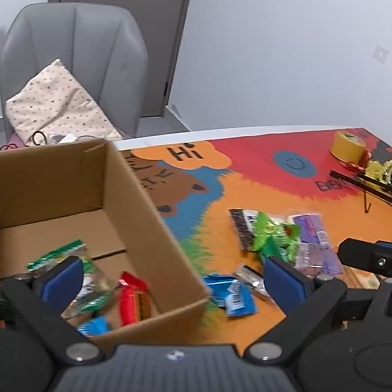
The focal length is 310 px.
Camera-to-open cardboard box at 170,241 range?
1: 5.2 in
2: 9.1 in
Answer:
2
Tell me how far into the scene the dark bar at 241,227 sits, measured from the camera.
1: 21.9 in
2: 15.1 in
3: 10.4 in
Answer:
2
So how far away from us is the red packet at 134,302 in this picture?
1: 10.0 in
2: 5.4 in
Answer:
1
